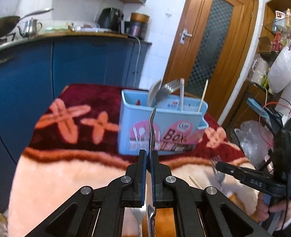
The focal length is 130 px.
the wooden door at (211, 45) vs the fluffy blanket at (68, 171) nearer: The fluffy blanket.
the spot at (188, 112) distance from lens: 22.0 cm.
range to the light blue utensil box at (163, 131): 22.9 cm.
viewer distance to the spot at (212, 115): 151.7 cm.
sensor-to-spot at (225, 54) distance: 113.3 cm.
